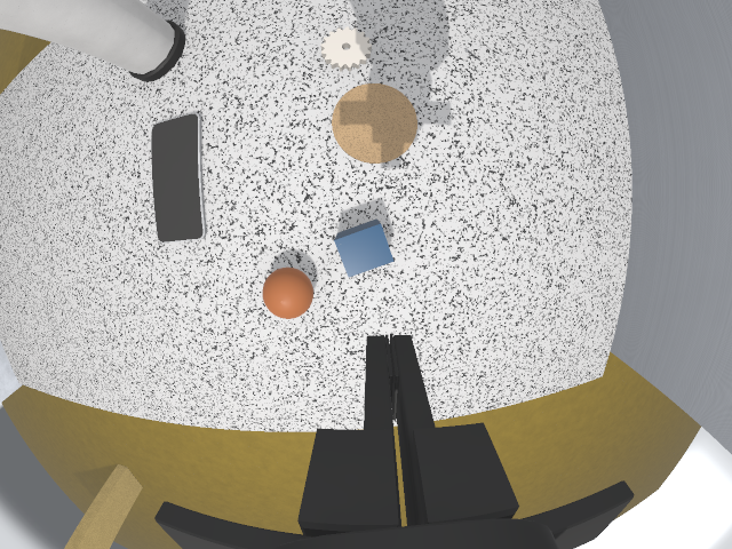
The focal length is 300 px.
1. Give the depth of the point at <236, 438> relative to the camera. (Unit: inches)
46.8
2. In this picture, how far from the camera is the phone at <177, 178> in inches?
11.5
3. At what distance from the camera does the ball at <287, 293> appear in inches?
11.3
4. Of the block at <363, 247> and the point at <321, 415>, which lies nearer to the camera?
block at <363, 247>
